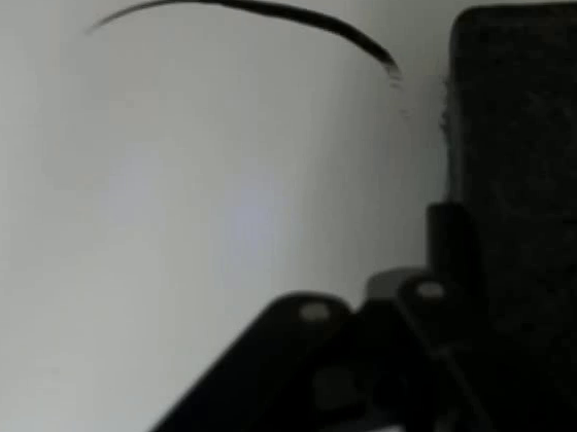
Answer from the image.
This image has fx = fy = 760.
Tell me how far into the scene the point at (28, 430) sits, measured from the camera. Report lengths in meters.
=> It's roughly 0.201 m from the lens.
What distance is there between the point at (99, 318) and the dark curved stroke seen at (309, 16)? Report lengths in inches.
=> I get 3.7 in.
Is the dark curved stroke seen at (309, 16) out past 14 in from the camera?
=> No.
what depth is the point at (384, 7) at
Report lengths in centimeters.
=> Its depth is about 19.8 cm.
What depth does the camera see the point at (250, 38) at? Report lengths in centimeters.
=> About 20.4 cm.
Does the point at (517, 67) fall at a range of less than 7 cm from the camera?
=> No.
